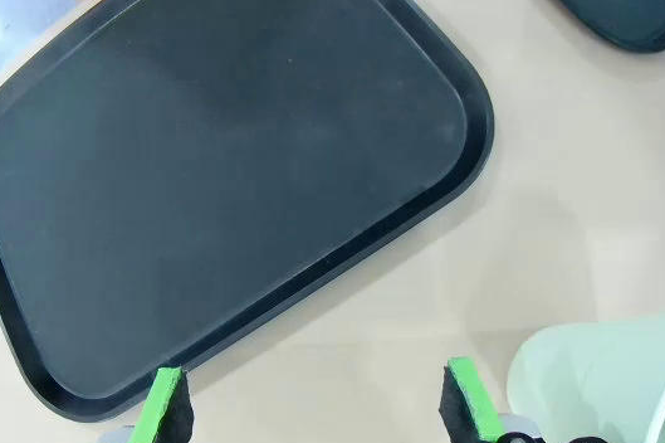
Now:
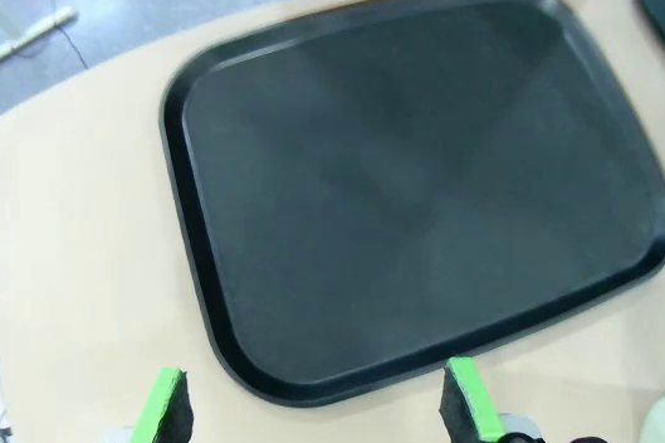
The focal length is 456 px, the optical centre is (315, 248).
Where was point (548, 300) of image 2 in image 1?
[322, 255]
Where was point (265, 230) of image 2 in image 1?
[42, 261]
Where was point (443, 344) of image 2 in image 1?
[210, 332]
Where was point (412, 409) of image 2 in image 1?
[202, 405]
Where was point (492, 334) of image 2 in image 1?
[256, 310]
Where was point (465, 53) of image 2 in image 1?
[197, 15]
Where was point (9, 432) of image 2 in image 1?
out of view
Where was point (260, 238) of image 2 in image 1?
[40, 270]
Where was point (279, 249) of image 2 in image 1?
[54, 276]
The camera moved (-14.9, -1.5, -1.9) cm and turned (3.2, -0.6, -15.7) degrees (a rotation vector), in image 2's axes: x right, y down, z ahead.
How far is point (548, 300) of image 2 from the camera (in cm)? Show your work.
In image 1: (322, 255)
Lens distortion: too large to triangulate
Depth ≈ 27.0 cm
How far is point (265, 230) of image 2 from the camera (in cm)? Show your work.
In image 1: (42, 261)
Lens distortion: too large to triangulate
Depth ≈ 29.4 cm
